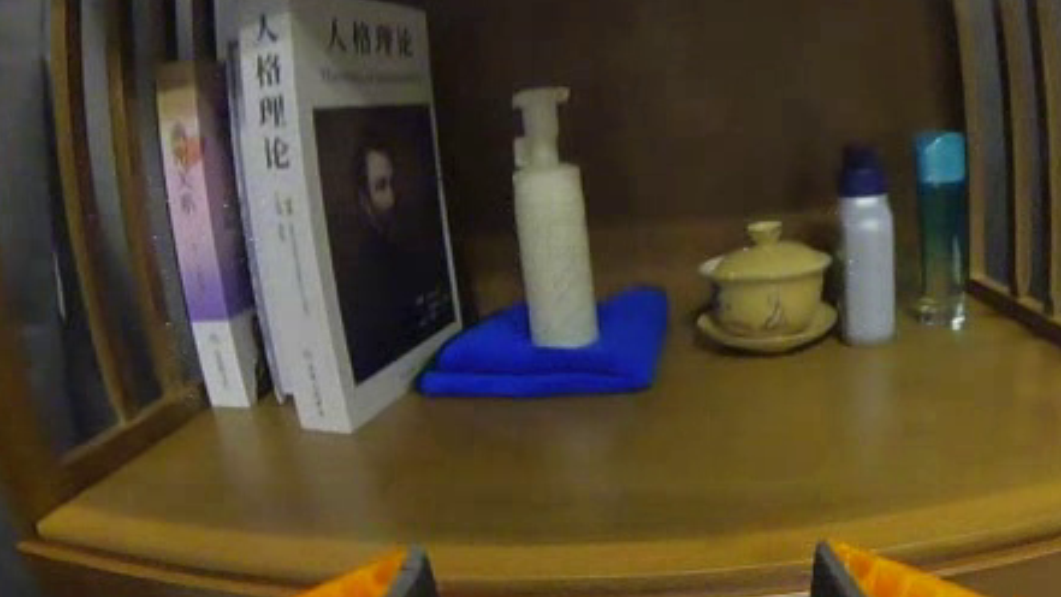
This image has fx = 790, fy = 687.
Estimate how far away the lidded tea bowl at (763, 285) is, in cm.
48.2
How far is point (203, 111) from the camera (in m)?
0.411
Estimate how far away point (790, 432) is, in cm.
35.2
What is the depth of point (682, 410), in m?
0.391
